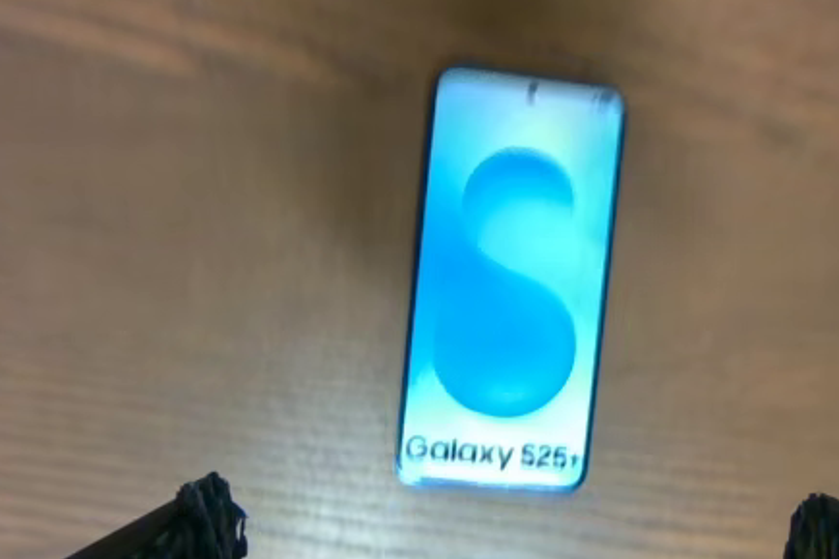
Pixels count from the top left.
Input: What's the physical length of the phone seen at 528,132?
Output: 15.8 cm
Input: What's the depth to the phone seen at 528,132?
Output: 23.8 cm
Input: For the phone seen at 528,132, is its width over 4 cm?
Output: yes
